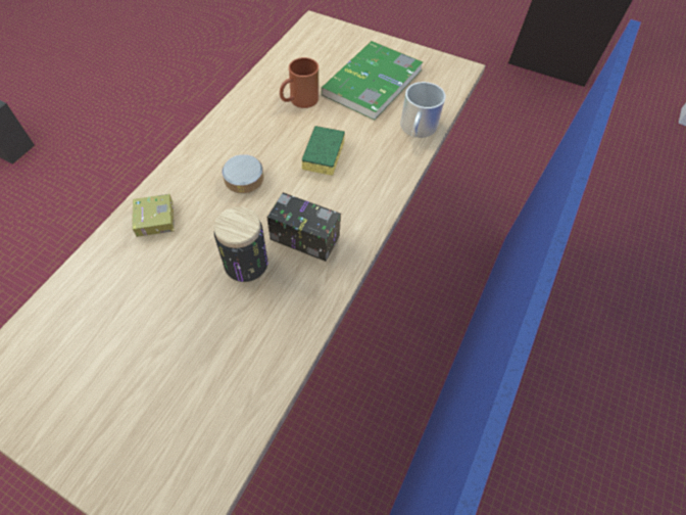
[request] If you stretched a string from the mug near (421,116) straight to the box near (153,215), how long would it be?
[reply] 23 inches
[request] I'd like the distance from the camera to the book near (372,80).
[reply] 46 inches
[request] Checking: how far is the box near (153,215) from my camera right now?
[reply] 37 inches
